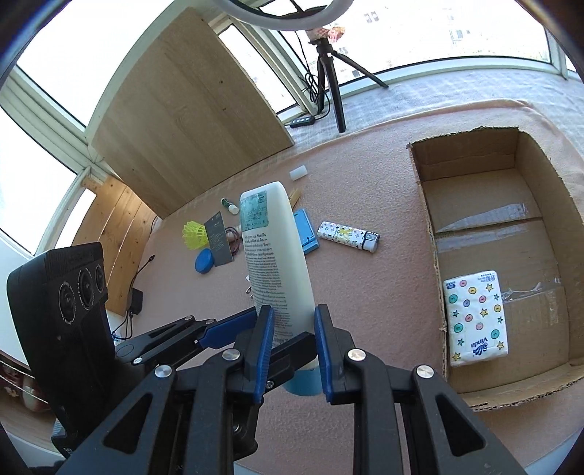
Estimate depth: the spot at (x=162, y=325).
approximately 42.0 cm
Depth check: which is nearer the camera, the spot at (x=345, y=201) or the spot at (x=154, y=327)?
the spot at (x=345, y=201)
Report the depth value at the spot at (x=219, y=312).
approximately 33.8 cm
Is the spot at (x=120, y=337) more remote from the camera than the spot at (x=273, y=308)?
yes
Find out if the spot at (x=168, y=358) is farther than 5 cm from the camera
yes
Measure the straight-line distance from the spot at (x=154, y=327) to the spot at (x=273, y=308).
approximately 47.0 cm
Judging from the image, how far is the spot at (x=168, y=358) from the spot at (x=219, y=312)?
approximately 22.3 cm
